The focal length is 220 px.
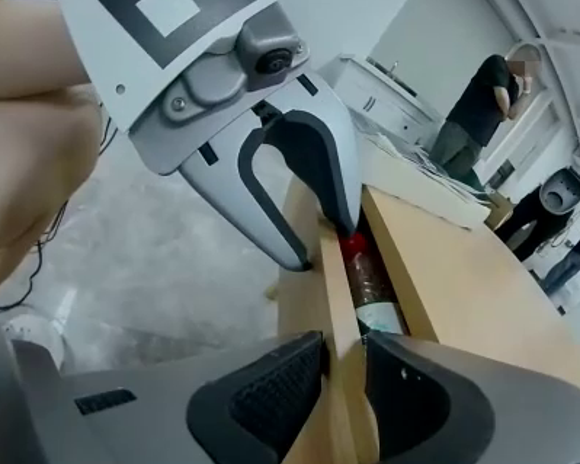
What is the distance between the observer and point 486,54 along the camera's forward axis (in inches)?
59.85

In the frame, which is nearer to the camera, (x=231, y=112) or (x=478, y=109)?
(x=231, y=112)

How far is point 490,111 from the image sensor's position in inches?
43.49

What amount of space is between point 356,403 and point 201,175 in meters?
0.13

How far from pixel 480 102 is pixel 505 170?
270.4 cm

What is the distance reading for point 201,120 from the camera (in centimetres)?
10.0

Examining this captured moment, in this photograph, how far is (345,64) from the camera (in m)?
1.45

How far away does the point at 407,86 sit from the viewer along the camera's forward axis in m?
1.97

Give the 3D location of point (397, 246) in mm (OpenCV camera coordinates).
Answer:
(71, 10, 134)

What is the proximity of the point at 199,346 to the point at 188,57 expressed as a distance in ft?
1.67

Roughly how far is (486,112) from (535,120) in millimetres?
2410

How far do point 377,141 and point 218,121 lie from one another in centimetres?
13.3

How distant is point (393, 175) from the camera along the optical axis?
187 millimetres

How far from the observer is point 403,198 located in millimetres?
205

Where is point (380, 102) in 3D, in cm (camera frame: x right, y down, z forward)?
(72.5, -111.9, 159.3)

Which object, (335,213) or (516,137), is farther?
(516,137)

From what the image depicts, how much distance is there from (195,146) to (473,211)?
0.32 meters

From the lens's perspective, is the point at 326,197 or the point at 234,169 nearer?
the point at 234,169

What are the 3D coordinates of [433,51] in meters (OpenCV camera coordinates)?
(1.477, -2.041, 1.655)

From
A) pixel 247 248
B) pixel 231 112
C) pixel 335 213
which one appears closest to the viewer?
pixel 231 112

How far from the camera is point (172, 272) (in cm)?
54.4

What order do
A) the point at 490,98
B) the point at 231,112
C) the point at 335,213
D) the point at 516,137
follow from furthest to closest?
the point at 516,137 > the point at 490,98 > the point at 335,213 > the point at 231,112

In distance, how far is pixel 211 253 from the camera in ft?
2.06
